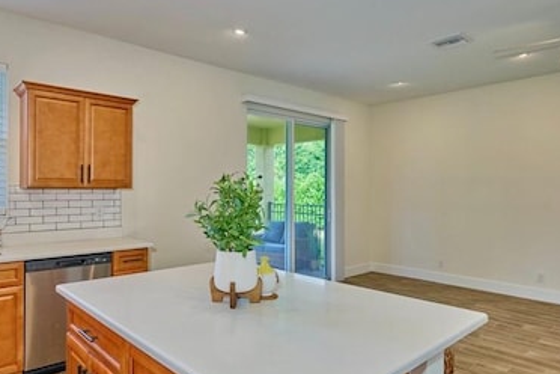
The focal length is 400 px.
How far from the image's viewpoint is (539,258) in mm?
5226

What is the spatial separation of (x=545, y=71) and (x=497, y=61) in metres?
0.99

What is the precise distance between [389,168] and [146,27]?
4488mm

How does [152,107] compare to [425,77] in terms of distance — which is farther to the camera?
[425,77]

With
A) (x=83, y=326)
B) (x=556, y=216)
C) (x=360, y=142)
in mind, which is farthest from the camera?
(x=360, y=142)

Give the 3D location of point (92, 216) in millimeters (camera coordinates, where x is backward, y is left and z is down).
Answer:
(-3585, 1738, 275)

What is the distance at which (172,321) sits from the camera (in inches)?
53.4

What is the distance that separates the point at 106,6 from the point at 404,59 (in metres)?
3.06

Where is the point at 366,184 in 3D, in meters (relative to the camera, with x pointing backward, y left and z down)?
(-6.87, -1.43, -0.03)

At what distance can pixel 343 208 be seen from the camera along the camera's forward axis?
630 cm

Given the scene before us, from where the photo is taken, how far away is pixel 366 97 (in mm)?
6299

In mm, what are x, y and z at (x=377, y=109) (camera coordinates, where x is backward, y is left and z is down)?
(-6869, -1597, -1285)

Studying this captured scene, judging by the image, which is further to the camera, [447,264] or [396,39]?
[447,264]

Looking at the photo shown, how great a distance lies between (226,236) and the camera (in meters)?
1.51

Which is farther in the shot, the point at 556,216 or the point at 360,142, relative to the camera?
the point at 360,142

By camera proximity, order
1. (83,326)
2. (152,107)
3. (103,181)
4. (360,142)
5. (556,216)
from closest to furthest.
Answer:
(83,326) → (103,181) → (152,107) → (556,216) → (360,142)

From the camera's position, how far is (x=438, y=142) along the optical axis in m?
6.16

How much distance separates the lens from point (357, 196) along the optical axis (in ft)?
21.8

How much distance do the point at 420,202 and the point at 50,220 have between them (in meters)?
5.11

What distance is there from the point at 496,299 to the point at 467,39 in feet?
10.6

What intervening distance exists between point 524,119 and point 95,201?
522cm

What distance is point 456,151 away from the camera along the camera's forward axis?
598 cm

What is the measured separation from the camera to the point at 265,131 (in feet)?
18.1
